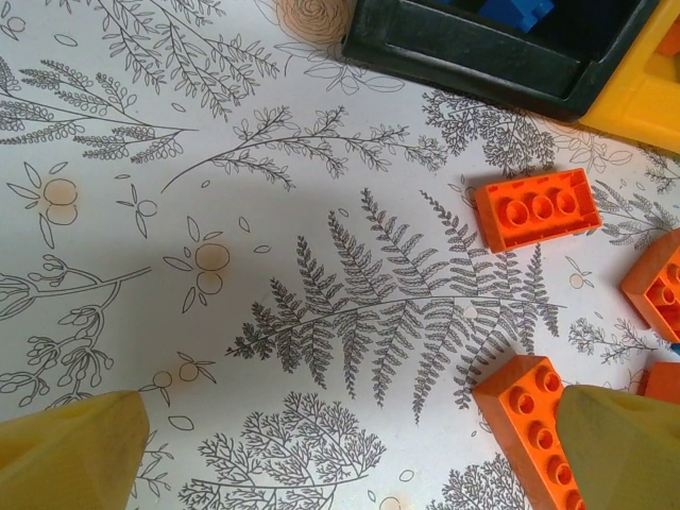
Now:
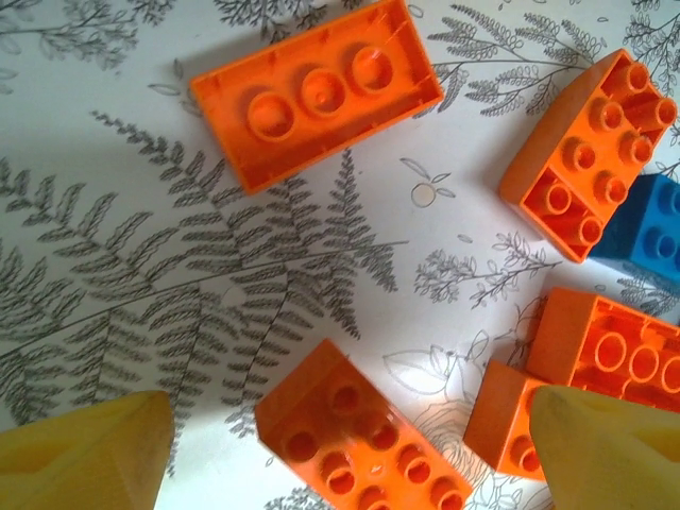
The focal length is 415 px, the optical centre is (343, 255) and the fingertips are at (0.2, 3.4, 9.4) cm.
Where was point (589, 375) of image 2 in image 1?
out of view
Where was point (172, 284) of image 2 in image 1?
[440, 294]
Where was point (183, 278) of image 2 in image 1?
[446, 293]
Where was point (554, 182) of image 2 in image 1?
[663, 286]
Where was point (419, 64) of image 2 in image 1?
[588, 205]
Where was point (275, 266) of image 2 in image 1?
[494, 300]
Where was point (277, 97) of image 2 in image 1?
[521, 204]
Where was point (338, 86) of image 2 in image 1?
[547, 206]
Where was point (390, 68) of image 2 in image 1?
[573, 204]
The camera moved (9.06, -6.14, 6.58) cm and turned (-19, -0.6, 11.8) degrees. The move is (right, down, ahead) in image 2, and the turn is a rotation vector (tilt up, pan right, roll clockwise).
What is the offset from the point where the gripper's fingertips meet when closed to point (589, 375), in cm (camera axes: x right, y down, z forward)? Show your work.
Match in image 1: out of view, so can't triangulate
Depth ≈ 13.8 cm
Right of the camera = (x - centre x) × depth / focal length = (589 - 343) × 13.8 / 415 = 8.2 cm
Down from the camera = (y - centre y) × depth / focal length = (375 - 255) × 13.8 / 415 = 4.0 cm
From the fingertips = (right, down, depth) - fingertips = (8.2, 4.0, 13.8) - (0.2, 3.4, 9.4) = (8.0, 0.6, 4.4) cm
Between the fingers? no
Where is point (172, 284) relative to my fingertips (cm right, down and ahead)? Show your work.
Match in image 1: (440, 294)
Lens distortion: small
Without the rotation = (440, 294) rotated by (19, 0.6, -11.8) degrees = (439, 133)
Disparity in x = 439 - 172 = 267 px
Pixels from centre = 439 - 343 = 96 px
Depth = (focal length × move right - pixels from centre × move ahead) / disparity = (415 × 9.06 - 96 × 6.58) / 267 = (3759.9 - 631.68) / 267 = 3128.22 / 267 = 11.7 cm
Right of the camera = (x - centre x) × depth / focal length = (172 - 343) × 11.7 / 415 = -4.8 cm
Down from the camera = (y - centre y) × depth / focal length = (284 - 255) × 11.7 / 415 = 0.8 cm
From the fingertips = (right, down, depth) - fingertips = (-4.8, 0.8, 11.7) - (0.2, 3.4, 9.4) = (-5.0, -2.6, 2.3) cm
Between the fingers? no
